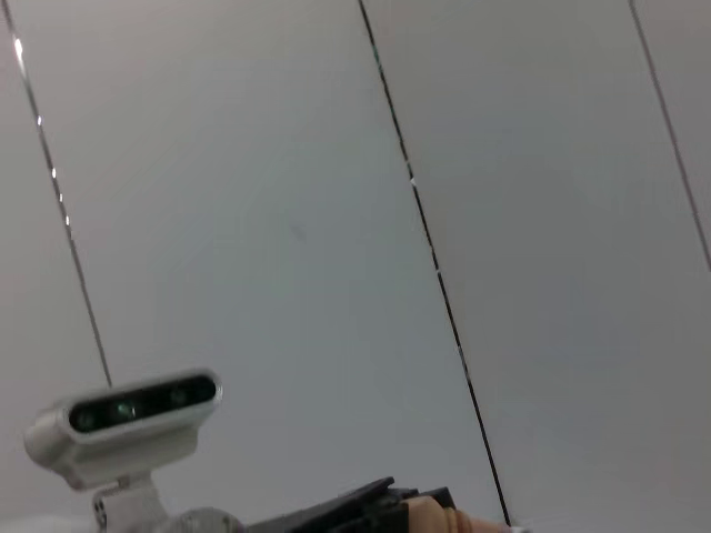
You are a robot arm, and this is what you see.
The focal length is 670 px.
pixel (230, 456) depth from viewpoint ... 0.748m
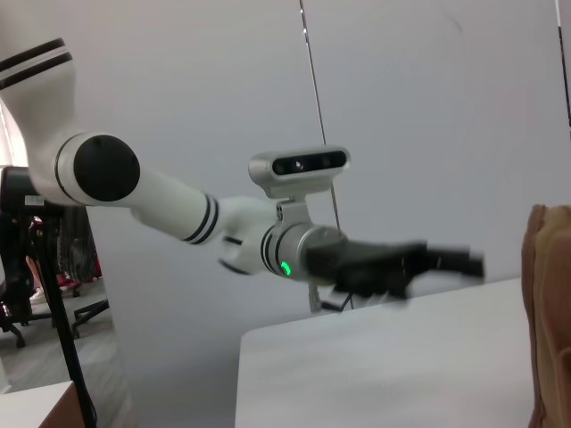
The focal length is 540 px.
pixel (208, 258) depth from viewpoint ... 0.865m
